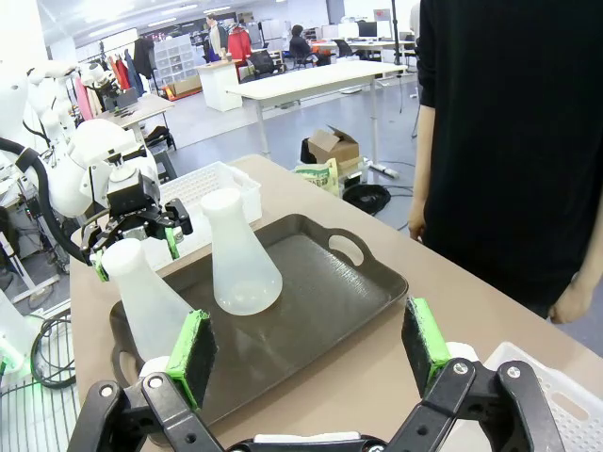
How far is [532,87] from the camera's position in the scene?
345mm

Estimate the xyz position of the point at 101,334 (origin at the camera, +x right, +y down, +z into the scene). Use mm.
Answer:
(-333, 165, 481)

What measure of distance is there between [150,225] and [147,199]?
42mm

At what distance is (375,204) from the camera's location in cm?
232.0

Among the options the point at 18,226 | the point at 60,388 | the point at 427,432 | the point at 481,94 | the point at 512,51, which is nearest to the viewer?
the point at 427,432

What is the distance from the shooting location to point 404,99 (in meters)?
4.722

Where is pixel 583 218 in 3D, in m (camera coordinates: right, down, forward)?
(0.427, -0.025, 0.392)

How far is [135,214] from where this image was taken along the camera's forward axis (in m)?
0.421

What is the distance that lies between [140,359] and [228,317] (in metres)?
0.147

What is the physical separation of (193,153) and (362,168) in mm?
2343

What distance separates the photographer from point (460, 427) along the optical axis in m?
0.298

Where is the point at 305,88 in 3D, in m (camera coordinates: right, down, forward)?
(0.020, -0.843, 1.847)

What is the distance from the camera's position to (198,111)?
233.18 inches

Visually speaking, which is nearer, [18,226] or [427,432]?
[427,432]

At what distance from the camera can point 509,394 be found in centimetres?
7.7

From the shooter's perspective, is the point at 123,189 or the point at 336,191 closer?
the point at 123,189

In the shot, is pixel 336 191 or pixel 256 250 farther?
pixel 336 191

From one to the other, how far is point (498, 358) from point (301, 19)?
6924 millimetres

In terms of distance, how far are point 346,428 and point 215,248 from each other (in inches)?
10.76

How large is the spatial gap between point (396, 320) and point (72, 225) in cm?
262.4

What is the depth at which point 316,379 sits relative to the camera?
385mm

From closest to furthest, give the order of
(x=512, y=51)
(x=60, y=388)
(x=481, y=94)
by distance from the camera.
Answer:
1. (x=512, y=51)
2. (x=481, y=94)
3. (x=60, y=388)

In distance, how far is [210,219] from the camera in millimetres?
407
